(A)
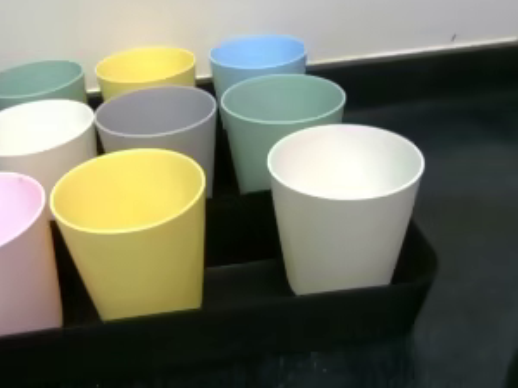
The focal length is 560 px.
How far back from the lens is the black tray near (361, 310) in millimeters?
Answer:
Somewhere near 284mm.
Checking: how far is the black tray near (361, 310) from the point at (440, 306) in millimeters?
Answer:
They're about 58mm apart.
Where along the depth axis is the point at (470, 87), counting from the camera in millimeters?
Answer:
The depth is 531mm.
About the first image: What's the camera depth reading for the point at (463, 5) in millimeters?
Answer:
The point at (463, 5) sits about 496mm away.
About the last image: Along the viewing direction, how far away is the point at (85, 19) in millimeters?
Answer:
438mm from the camera.
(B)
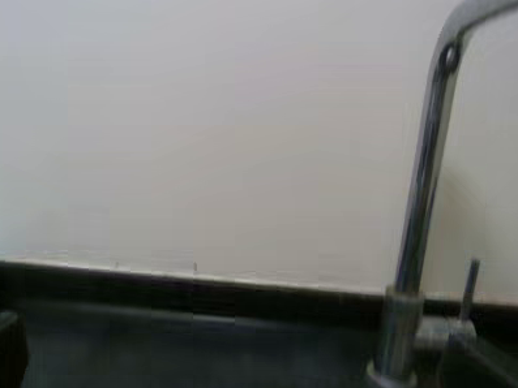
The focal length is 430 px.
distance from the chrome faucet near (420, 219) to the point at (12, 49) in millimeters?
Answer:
About 468mm apart.
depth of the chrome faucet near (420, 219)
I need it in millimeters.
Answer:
It's 396mm away.
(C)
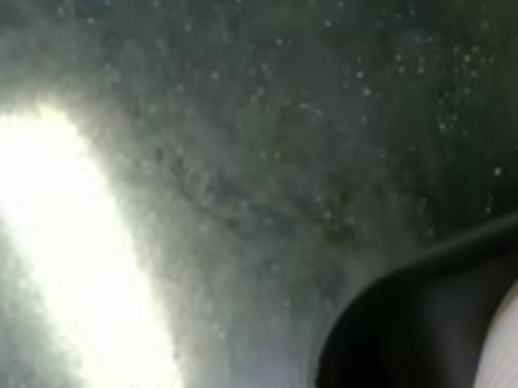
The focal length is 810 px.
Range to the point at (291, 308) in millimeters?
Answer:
Estimated at 166mm.
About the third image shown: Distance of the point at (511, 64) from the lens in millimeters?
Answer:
Its depth is about 162mm.
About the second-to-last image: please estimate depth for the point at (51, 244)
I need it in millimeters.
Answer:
Roughly 518mm from the viewpoint.
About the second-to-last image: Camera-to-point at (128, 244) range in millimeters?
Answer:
I'd say 514mm.
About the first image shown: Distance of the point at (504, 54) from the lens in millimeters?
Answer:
Somewhere near 524mm.
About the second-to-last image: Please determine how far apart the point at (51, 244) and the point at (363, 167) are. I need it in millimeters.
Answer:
388mm or so.
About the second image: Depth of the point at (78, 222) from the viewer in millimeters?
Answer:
That's 510mm.
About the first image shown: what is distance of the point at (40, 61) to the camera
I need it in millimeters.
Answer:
Close to 442mm.
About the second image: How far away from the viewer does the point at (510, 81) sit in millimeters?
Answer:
Roughly 462mm from the viewpoint.
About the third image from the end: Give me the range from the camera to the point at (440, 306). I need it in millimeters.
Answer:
That's 316mm.
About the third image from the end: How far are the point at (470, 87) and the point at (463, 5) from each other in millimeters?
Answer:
It comes to 75mm.
